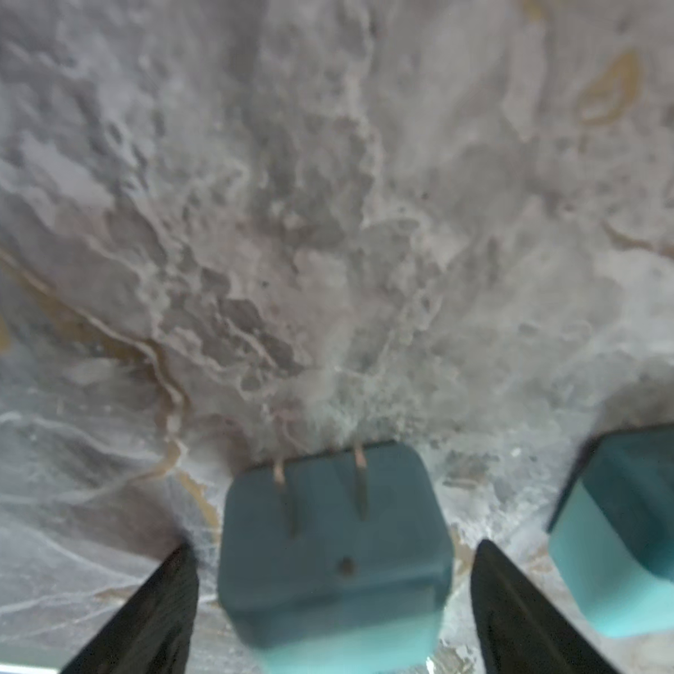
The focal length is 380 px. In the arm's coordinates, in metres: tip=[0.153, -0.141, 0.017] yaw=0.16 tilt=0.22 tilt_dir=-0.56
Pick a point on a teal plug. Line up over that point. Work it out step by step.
Teal plug: at (332, 555)
Going straight down, the gripper lands at: (330, 532)
Offset right in the picture ≈ -0.003 m
Offset up in the picture ≈ 0.026 m, after correcting for the viewing angle (in raw pixels, the point is below the landing spot)
Picture right, in the arm's axes = (cos(yaw), sin(yaw)) = (cos(0.16), sin(0.16)) = (0.987, 0.159)
Picture up, in the arm's axes = (-sin(yaw), cos(yaw)) = (-0.159, 0.987)
Move = offset right · picture right + offset up · picture up = -0.003 · (0.987, 0.159) + 0.026 · (-0.159, 0.987) = (-0.007, 0.025) m
Target = tip + move = (0.153, -0.141) + (-0.007, 0.025) = (0.146, -0.116) m
Length of the move = √((-0.007)² + 0.025²) = 0.026 m
Lined up to begin with (within 0.02 m)? 0.026 ≥ 0.02, so no
